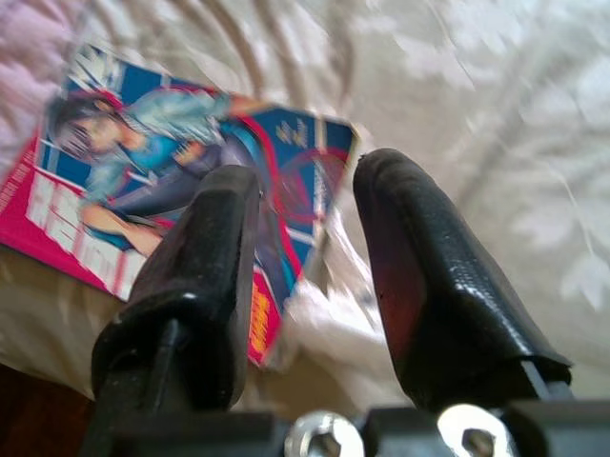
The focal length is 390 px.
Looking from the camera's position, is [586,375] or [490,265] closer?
[490,265]

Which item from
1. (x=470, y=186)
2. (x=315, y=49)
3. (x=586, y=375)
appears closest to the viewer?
(x=586, y=375)

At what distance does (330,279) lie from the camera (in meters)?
0.210

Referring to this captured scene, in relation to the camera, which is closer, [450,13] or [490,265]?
[490,265]

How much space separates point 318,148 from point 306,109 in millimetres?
40

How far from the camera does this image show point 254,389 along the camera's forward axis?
0.667 ft

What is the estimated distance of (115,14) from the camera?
0.289 meters

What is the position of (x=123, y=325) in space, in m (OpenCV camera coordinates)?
(-0.031, 0.017, 0.065)

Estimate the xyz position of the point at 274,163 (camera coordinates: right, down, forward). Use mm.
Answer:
(-18, -36, 225)

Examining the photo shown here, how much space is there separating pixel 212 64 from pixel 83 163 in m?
0.108

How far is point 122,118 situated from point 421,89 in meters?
0.197

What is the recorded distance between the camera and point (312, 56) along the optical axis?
264 mm

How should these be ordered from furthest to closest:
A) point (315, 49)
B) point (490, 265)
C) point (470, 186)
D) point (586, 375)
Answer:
point (315, 49) > point (470, 186) > point (586, 375) > point (490, 265)

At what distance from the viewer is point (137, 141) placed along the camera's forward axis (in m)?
0.241

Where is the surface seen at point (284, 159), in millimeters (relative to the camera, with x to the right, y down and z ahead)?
(-12, -38, 224)

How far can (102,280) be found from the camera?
0.214 meters

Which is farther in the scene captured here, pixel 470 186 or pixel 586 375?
pixel 470 186

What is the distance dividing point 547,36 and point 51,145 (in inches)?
13.27

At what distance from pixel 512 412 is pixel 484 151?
0.210m

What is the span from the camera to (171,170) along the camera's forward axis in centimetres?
23.3

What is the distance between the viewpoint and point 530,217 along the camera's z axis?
0.221 meters

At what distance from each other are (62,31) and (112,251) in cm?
17.4

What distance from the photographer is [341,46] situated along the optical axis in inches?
10.44
